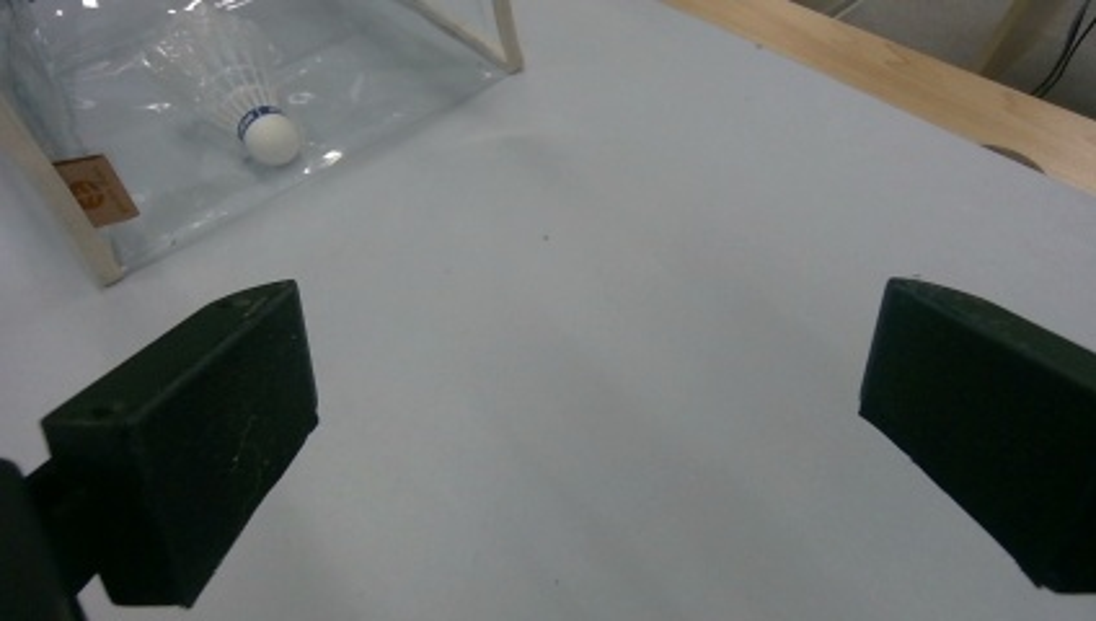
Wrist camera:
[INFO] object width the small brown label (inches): 0.7
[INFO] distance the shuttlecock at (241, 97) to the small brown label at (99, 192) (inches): 4.5
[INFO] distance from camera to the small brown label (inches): 9.1
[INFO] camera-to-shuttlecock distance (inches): 12.5
